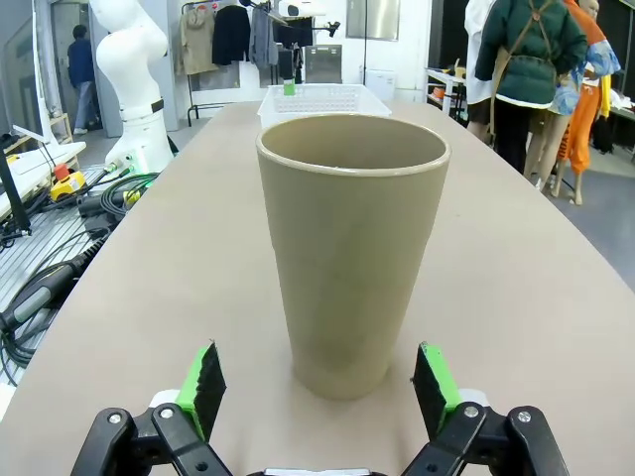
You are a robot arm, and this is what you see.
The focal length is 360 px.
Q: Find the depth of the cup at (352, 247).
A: 14.3 centimeters
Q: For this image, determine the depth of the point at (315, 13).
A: 57.8 centimeters
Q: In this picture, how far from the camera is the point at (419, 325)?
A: 27.5 centimeters
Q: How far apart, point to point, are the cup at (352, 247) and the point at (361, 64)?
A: 405.0 centimeters
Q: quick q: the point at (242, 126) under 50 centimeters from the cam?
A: No
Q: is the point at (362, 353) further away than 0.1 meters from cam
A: Yes
